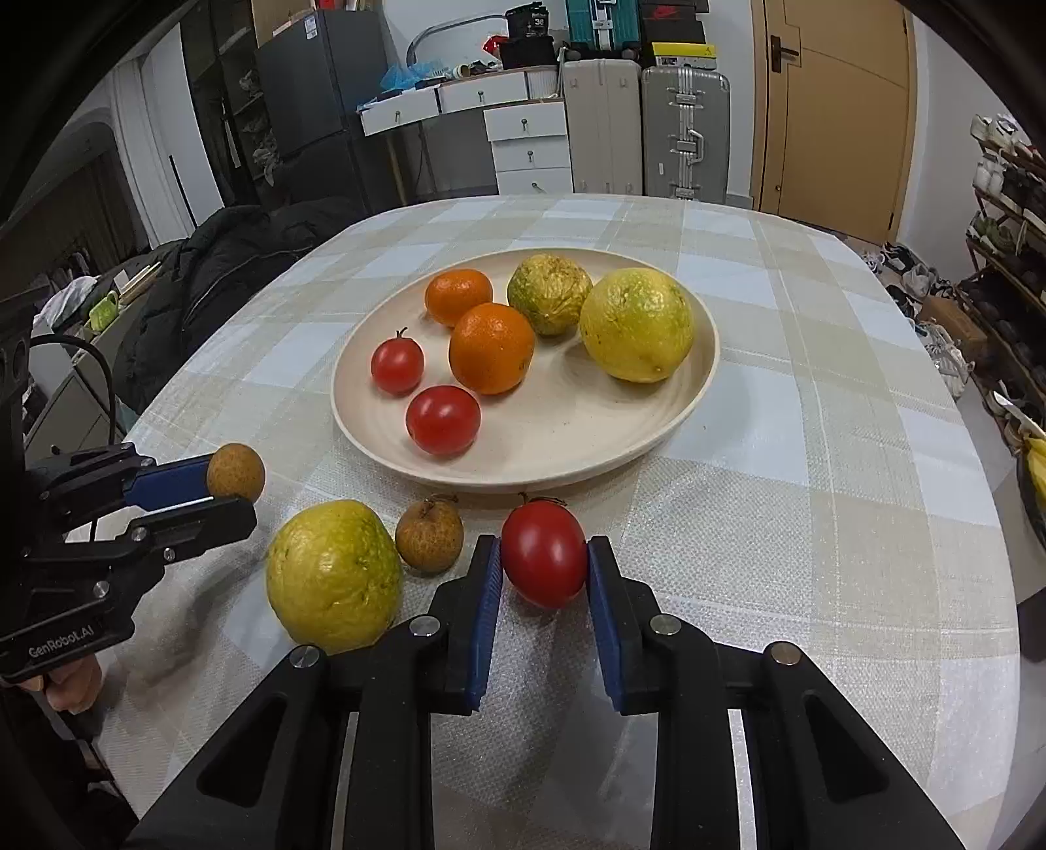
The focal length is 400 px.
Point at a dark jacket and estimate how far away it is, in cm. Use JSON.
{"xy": [245, 246], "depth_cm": 57.9}
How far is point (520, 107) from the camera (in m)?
1.234
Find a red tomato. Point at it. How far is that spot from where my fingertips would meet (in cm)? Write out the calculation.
Where the fingertips would meet: pixel (544, 562), depth ≈ 12.9 cm
Red tomato: pixel (441, 414), depth ≈ 15.7 cm
Forward = object depth - fingertip depth = 15.7 - 12.9 = 2.8 cm
Right of the fingertips ≈ -4.1 cm
Down from the fingertips ≈ -5.1 cm
Straight-line distance = sqrt(forward^2 + right^2 + down^2) = sqrt(2.8^2 + (-4.1)^2 + (-5.1)^2) = 7.1 cm
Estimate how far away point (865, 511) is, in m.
0.135
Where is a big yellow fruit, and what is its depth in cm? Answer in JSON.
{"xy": [332, 571], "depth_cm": 10.3}
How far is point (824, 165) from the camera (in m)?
1.292
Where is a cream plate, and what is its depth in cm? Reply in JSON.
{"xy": [572, 423], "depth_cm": 18.0}
